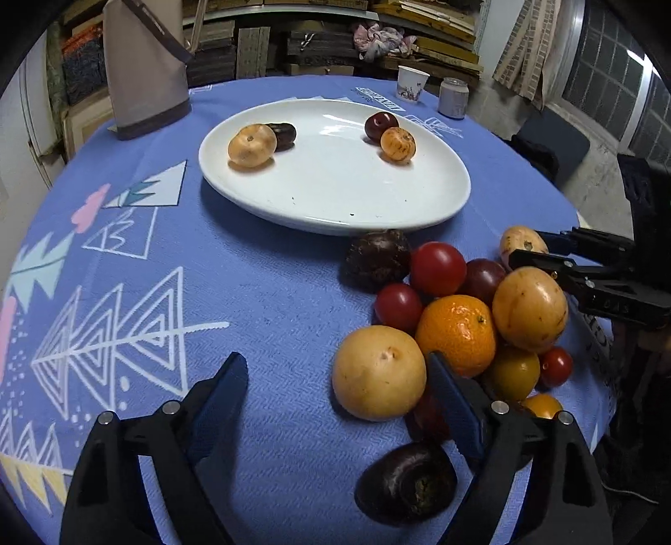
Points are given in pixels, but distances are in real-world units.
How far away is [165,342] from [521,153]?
1.361 meters

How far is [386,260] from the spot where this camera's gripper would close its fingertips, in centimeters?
5.6

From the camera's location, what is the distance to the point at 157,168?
22.4cm

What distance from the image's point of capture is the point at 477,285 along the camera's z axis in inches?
5.28

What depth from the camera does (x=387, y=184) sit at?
0.222 m

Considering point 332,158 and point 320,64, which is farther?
point 320,64

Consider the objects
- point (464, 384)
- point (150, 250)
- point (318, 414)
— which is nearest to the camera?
point (464, 384)

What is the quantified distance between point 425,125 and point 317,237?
0.349 metres

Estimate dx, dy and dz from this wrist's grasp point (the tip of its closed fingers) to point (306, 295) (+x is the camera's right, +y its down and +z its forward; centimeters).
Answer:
(-1.8, -2.9, 2.4)

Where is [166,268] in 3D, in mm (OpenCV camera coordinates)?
(-119, -12, 152)

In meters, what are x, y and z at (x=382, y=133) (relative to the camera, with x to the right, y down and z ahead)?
(0.051, -0.169, 0.249)

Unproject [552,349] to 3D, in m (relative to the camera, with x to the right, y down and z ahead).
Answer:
(0.147, 0.044, 0.126)

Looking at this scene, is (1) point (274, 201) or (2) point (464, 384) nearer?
(2) point (464, 384)

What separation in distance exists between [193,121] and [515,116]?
172.2cm

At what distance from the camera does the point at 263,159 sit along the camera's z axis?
20.2cm

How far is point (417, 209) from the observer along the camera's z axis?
204mm

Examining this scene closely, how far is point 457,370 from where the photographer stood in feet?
0.359

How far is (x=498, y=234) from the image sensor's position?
0.216 m

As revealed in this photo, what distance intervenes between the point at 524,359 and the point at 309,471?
4.82 inches

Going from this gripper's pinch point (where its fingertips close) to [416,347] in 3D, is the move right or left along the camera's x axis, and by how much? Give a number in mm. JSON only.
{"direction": "right", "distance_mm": 35}

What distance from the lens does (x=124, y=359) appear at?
0.368 ft

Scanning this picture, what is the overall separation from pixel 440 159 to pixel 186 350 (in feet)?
0.954

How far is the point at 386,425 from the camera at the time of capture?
0.379 feet

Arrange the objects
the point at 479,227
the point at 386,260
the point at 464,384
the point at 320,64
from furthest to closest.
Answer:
the point at 320,64 → the point at 479,227 → the point at 386,260 → the point at 464,384

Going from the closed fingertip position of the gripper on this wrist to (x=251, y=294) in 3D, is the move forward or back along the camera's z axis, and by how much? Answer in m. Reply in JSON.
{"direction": "forward", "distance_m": 0.020}

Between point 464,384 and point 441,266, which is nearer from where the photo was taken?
point 464,384

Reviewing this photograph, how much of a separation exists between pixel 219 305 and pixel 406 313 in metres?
0.107
